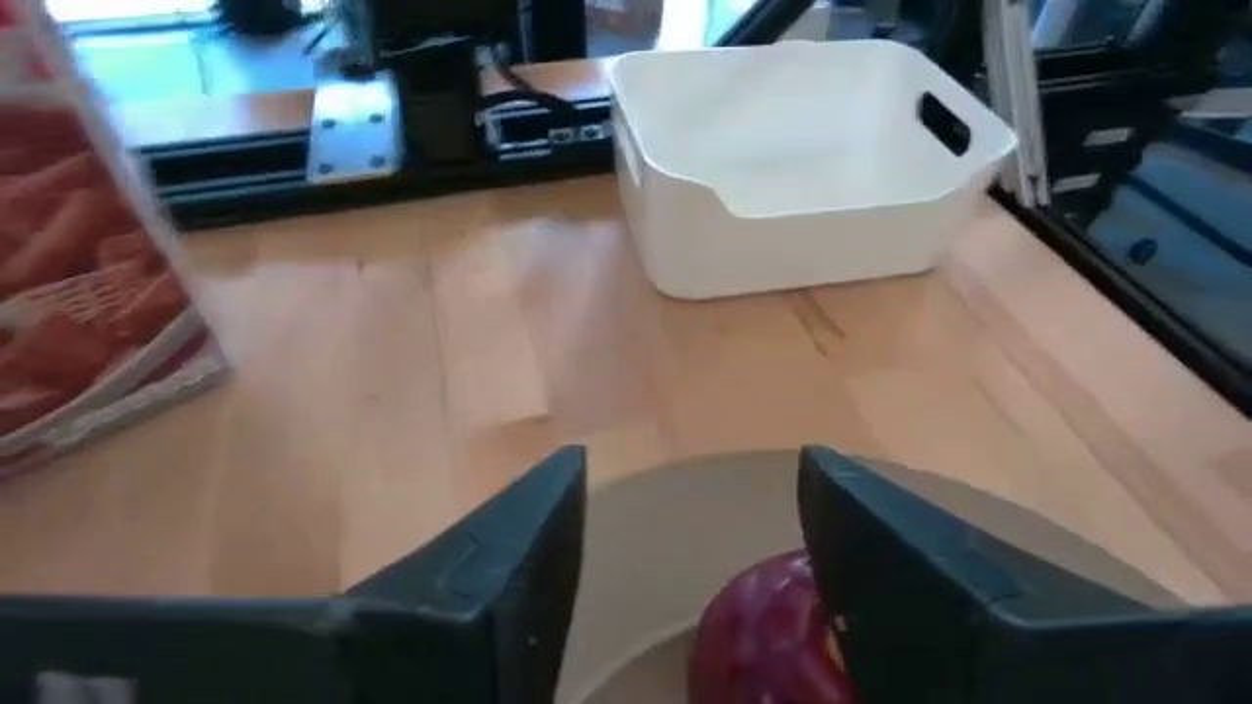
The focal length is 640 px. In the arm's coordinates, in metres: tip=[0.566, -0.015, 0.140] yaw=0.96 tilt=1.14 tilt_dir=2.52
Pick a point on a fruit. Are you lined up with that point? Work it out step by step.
Fruit: pixel (771, 626)
Going straight down, the gripper lands: below the picture
Error right in the picture ≈ 0.025 m
Error up in the picture ≈ -0.002 m
Picture right, in the arm's axes = (cos(yaw), sin(yaw)) = (cos(0.96), sin(0.96)) = (0.574, 0.819)
Picture up, in the arm's axes = (-sin(yaw), cos(yaw)) = (-0.819, 0.574)
Move = error right * picture right + error up * picture up = 0.025 * (0.574, 0.819) + (-0.002) * (-0.819, 0.574) = (0.016, 0.019) m
Target = tip + move = (0.566, -0.015) + (0.016, 0.019) = (0.582, 0.004) m
Distance to move = sqrt(0.016^2 + 0.019^2) = 0.025 m
Lined up (within 0.02 m)? 0.025 >= 0.02, so no
